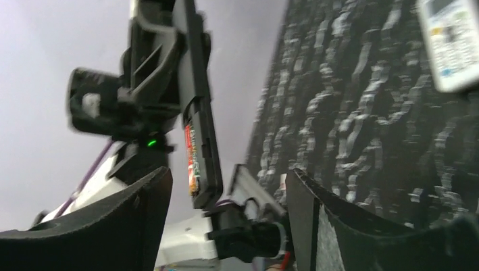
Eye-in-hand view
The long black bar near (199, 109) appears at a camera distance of 16.3 centimeters.
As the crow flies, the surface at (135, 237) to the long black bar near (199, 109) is 8.1 centimeters.
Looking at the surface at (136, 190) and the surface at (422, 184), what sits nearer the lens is the surface at (136, 190).
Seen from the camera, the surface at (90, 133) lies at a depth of 33.8 centimeters.
